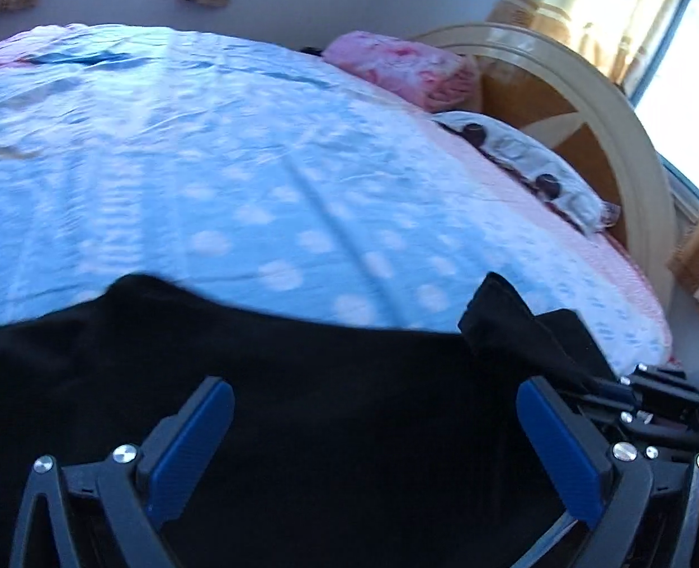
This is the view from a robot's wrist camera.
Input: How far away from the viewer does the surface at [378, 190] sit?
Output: approx. 41.3 cm
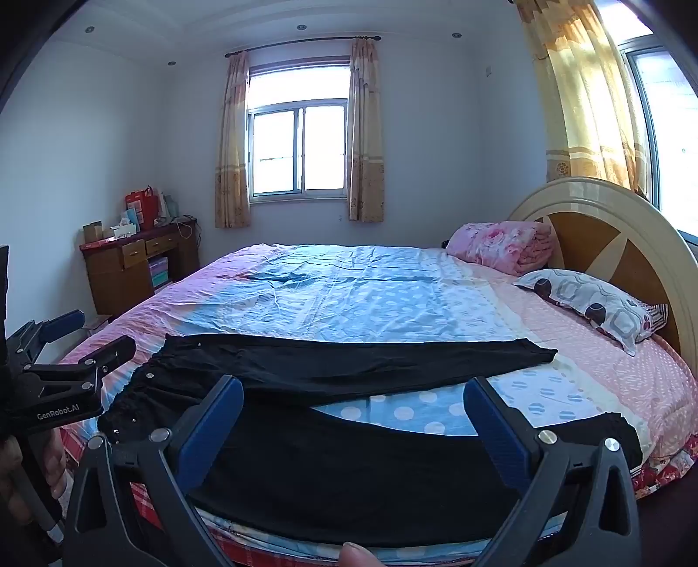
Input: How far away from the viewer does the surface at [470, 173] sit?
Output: approx. 215.8 cm
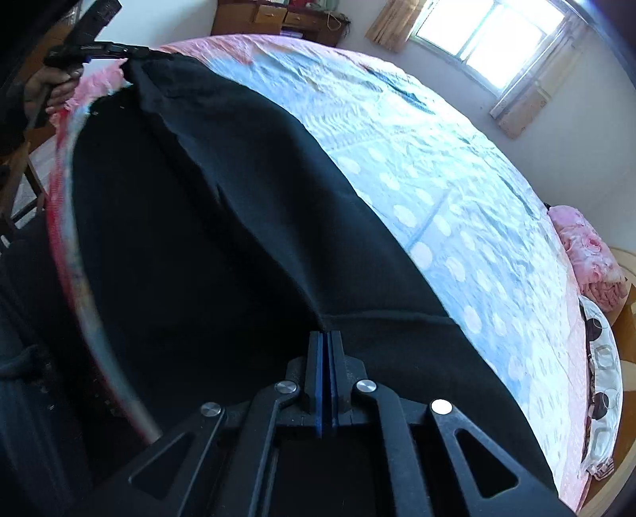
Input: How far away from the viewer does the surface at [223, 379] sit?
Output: approx. 11.9 cm
